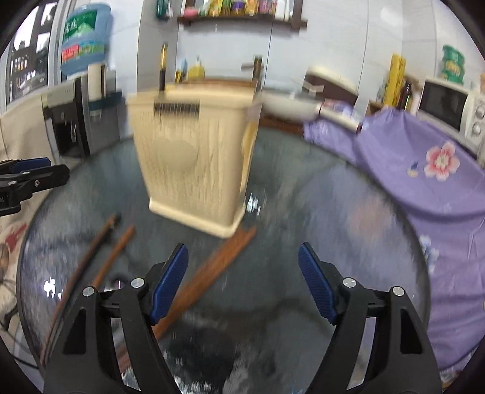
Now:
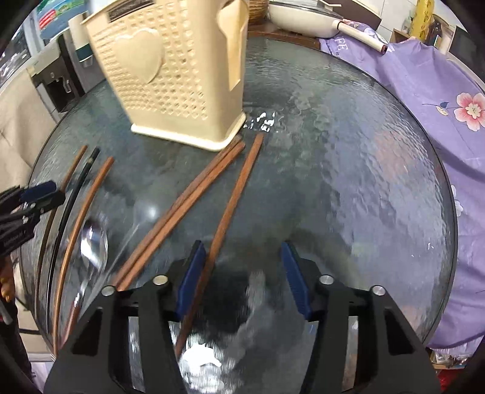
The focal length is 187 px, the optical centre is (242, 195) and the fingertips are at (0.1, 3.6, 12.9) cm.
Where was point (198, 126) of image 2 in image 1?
[213, 216]
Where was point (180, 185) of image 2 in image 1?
[194, 264]
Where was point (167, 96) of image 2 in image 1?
[191, 189]
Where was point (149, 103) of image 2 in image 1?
[173, 190]
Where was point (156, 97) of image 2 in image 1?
[181, 188]
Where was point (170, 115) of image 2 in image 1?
[190, 204]
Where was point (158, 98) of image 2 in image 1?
[182, 188]
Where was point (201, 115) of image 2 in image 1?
[217, 208]
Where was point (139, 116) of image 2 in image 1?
[160, 196]
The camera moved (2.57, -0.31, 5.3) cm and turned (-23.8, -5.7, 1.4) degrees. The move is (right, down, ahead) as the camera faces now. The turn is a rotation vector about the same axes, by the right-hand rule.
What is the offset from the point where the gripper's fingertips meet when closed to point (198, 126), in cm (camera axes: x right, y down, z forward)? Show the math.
In image 1: (213, 216)
Lens distortion: too large to triangulate
Estimated depth ≈ 15.6 cm
Right of the camera ≈ -3.9 cm
Down from the camera ≈ -6.2 cm
Offset = (right, down, depth) - fingertips = (-3.9, -6.2, 15.6) - (0.1, 3.6, 12.9) = (-4.0, -9.8, 2.7) cm
If I closed now, would that point be between the fingertips? no
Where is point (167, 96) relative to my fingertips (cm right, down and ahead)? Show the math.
In image 1: (191, 189)
Lens distortion: too large to triangulate
Estimated depth ≈ 13.4 cm
Right of the camera ≈ -6.3 cm
Down from the camera ≈ -8.5 cm
Offset = (right, down, depth) - fingertips = (-6.3, -8.5, 13.4) - (0.1, 3.6, 12.9) = (-6.4, -12.1, 0.5) cm
If I closed now, would that point be between the fingertips? no
